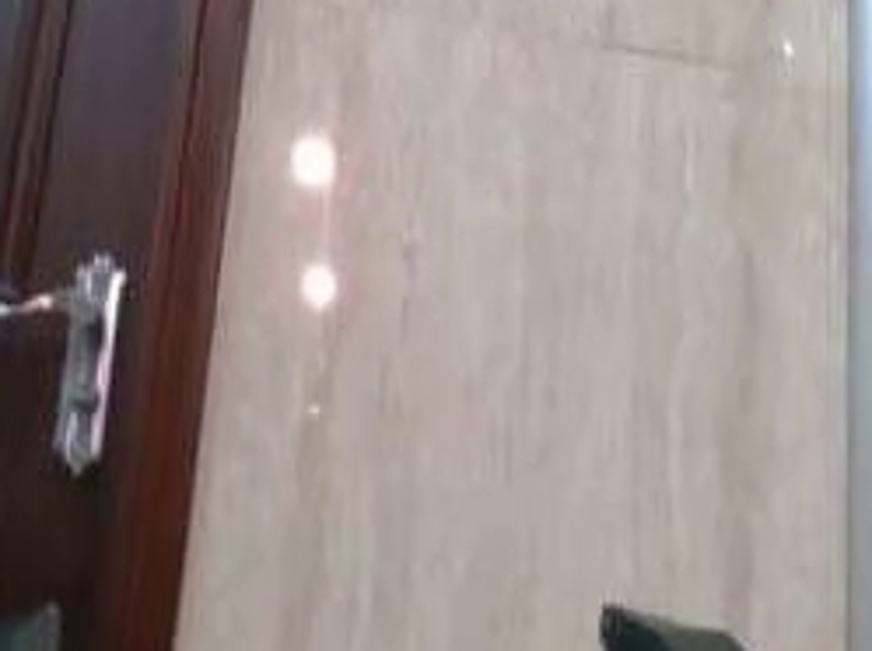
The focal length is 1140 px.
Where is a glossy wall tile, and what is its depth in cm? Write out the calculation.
Pixel: (530, 365)
Edge pixels: (248, 77), (847, 86)
Size in pixels = sqrt((847 - 248)^2 + (86 - 77)^2) = 599 px
Real size: about 51.4 cm
Depth = focal length * real size / size in pixels = 1140 * 51.4 / 599 = 97.8 cm
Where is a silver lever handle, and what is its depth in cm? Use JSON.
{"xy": [89, 299], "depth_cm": 103.4}
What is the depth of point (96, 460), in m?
1.008
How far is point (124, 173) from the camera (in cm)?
107.2
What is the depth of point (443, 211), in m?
0.954
